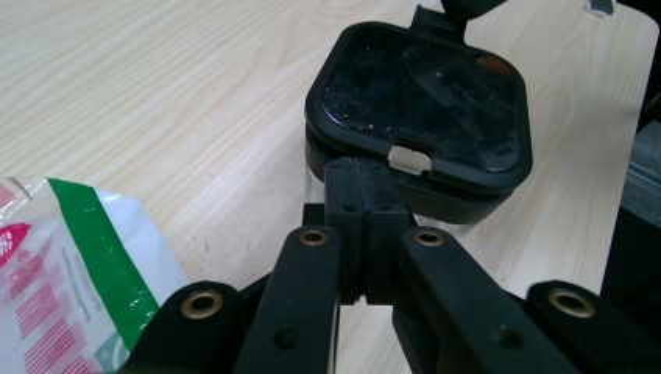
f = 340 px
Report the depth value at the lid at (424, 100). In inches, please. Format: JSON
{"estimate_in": 4.8}
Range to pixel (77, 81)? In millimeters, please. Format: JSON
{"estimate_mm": 229}
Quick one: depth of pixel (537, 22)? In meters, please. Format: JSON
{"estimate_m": 0.321}
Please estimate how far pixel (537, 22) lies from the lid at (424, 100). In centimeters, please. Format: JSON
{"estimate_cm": 28.7}
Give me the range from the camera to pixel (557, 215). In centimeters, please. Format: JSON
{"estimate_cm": 20.7}
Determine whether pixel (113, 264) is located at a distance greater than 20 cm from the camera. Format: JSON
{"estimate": false}
